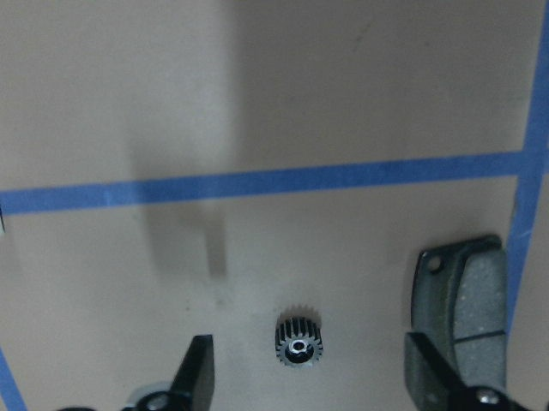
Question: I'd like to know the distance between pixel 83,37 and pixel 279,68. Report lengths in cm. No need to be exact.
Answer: 7 cm

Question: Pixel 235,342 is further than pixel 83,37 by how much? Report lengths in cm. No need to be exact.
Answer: 5 cm

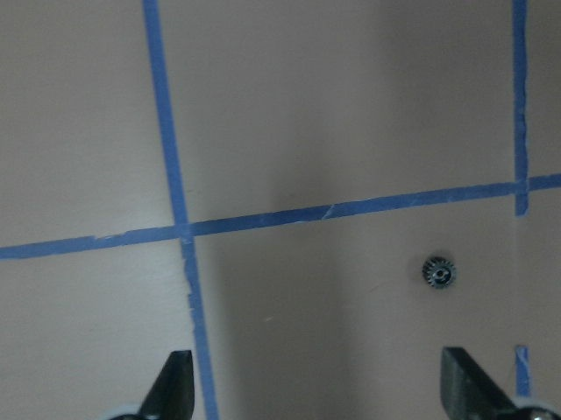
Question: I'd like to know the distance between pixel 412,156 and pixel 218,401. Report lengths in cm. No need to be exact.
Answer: 23 cm

